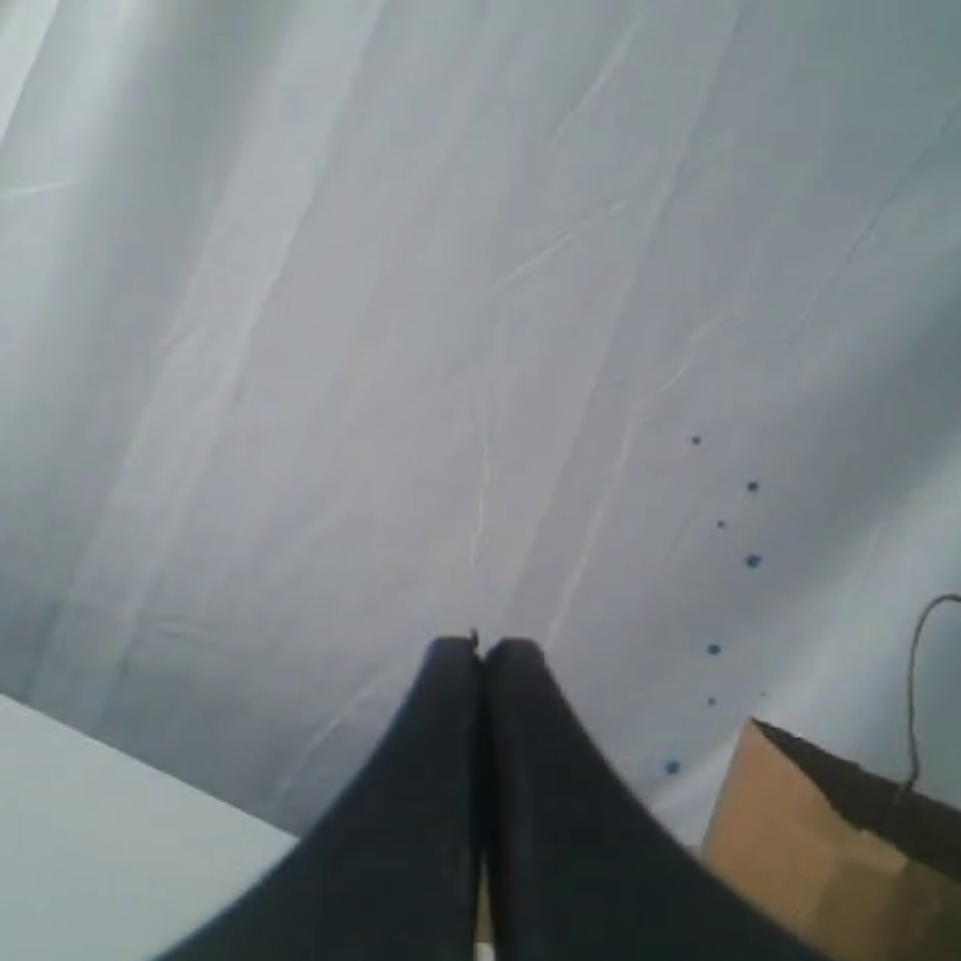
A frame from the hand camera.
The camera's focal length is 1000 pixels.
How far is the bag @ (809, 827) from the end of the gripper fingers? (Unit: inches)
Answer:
The bag is 9.5 inches away.
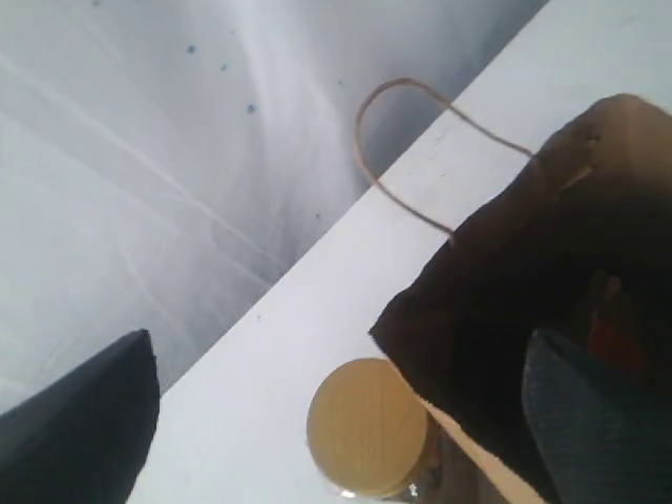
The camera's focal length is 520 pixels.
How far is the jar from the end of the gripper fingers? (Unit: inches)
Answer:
The jar is 10.8 inches away.
